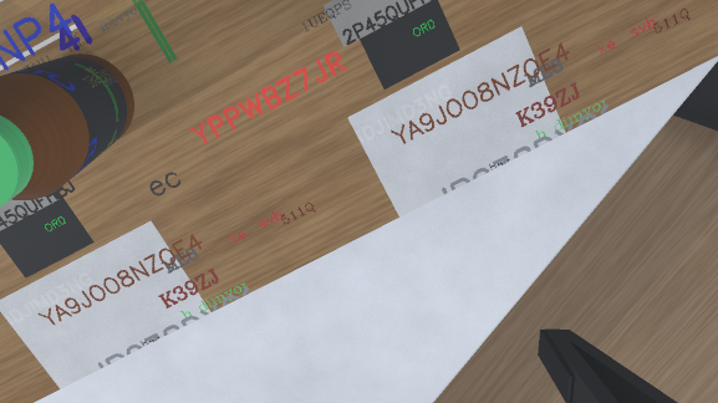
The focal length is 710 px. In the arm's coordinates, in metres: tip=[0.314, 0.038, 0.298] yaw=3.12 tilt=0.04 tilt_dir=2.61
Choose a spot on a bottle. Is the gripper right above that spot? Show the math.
Bottle: at (37, 128)
Going straight down, the gripper lands at: (291, 103)
Offset right in the image ≈ -0.080 m
Offset up in the image ≈ 0.008 m (measured parallel to the ground, though from here the point appears below the landing spot)
Image right, in the arm's axes = (cos(yaw), sin(yaw)) = (cos(3.12), sin(3.12)) = (-1.000, 0.022)
Image up, in the arm's axes = (-sin(yaw), cos(yaw)) = (-0.022, -1.000)
Move = offset right × image right + offset up × image up = -0.080 × (-1.000, 0.022) + 0.008 × (-0.022, -1.000) = (0.080, -0.010) m
Goal = tip + move = (0.314, 0.038) + (0.080, -0.010) = (0.394, 0.028) m
Length of the move = √(0.080² + (-0.010)²) = 0.081 m
Lined up (within 0.02 m)? 0.081 ≥ 0.02, so no
